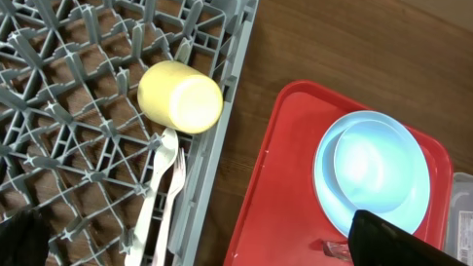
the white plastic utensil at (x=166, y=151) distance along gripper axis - 250 millimeters
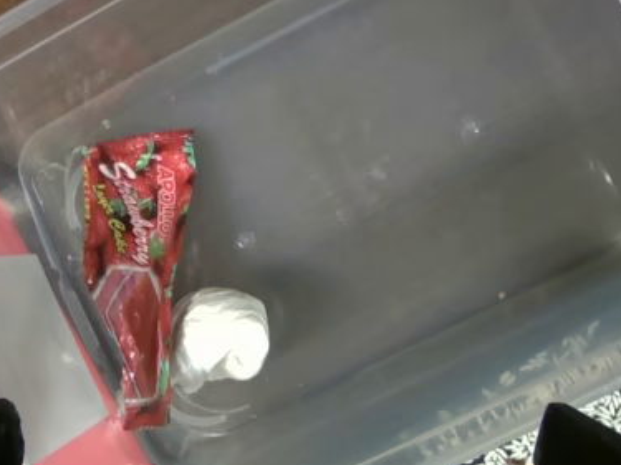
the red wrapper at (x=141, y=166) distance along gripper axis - 176 millimeters
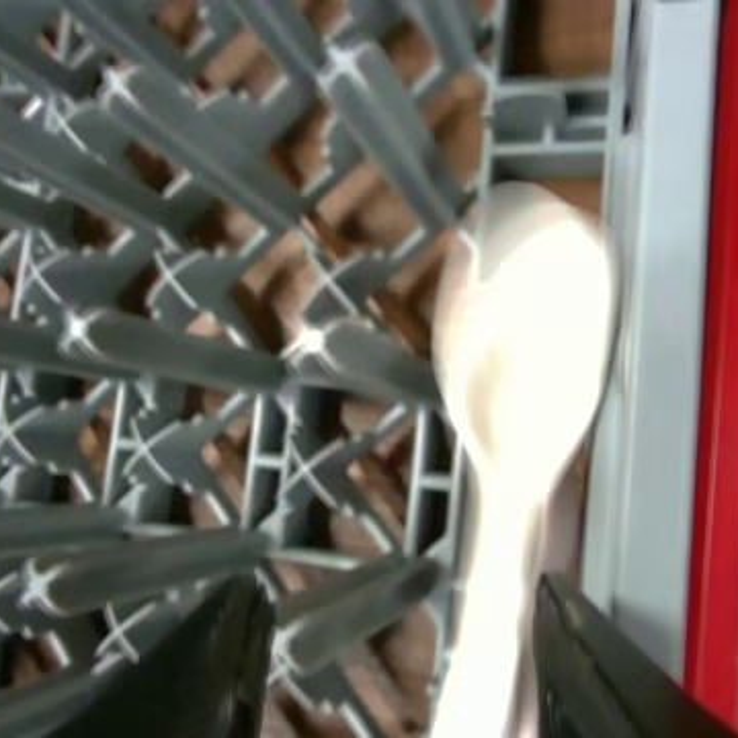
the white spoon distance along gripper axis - 50 millimeters
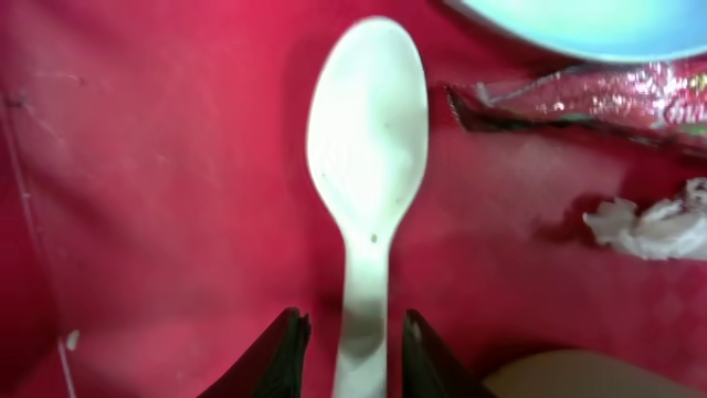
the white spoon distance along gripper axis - 22 millimeters
